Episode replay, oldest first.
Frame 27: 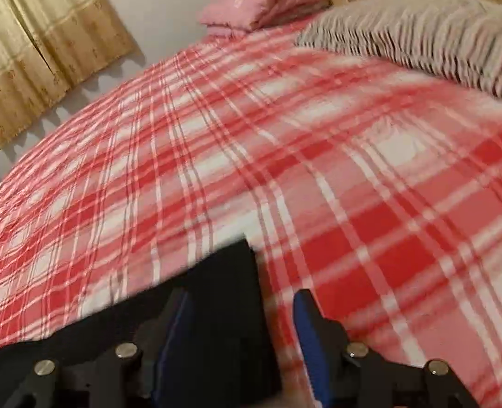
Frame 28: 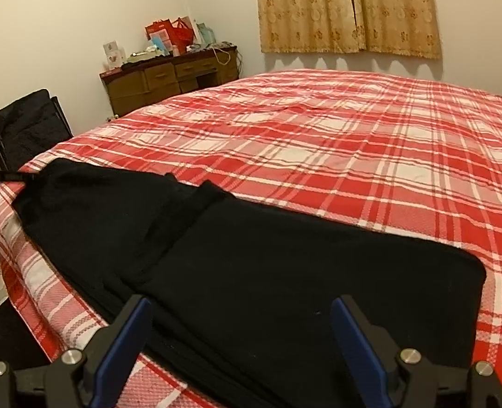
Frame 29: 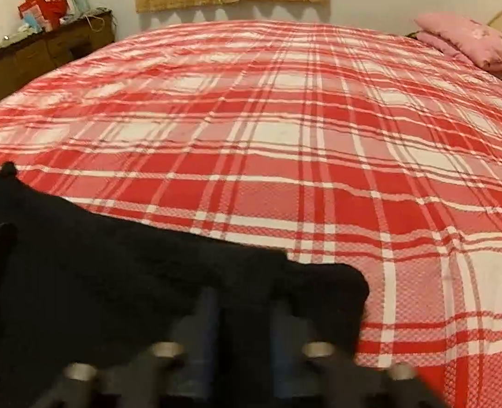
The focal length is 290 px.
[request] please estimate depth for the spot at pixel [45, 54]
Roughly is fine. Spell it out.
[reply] One hundred thirty-eight centimetres
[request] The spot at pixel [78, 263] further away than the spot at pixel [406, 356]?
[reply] Yes
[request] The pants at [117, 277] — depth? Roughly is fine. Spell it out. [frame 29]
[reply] Thirteen centimetres
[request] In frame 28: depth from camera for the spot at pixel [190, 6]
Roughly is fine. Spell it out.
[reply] Two hundred forty-four centimetres
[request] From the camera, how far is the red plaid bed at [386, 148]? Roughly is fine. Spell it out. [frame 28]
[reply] Thirty-six centimetres
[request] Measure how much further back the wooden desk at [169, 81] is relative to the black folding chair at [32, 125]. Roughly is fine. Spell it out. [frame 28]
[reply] Forty-eight centimetres
